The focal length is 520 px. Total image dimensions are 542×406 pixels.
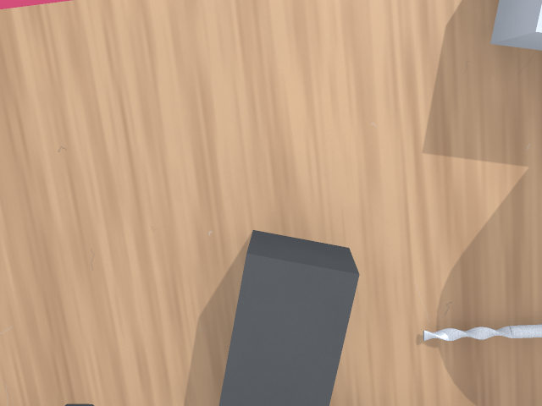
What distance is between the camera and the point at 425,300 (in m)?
0.21

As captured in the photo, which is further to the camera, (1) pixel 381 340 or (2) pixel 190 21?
(1) pixel 381 340

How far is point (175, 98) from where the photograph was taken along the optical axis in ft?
0.66

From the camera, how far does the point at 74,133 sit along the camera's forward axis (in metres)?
0.20

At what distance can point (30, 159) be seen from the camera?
0.677ft

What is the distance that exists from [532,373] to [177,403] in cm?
15.0

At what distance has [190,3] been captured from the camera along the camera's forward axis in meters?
0.19

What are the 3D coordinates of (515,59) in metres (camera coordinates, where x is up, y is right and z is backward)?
(0.053, 0.090, -0.192)

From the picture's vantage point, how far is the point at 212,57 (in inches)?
7.72

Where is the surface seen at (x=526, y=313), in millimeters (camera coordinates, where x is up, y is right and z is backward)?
(-45, 104, -212)

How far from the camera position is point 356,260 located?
0.688ft

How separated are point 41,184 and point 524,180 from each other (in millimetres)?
190

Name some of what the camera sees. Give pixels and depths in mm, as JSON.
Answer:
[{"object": "block", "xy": [289, 322], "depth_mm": 182}]

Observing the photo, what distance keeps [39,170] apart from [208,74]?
0.08 meters

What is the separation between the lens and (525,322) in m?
0.21

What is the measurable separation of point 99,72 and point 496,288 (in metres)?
0.18

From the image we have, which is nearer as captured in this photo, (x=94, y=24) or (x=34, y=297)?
(x=94, y=24)
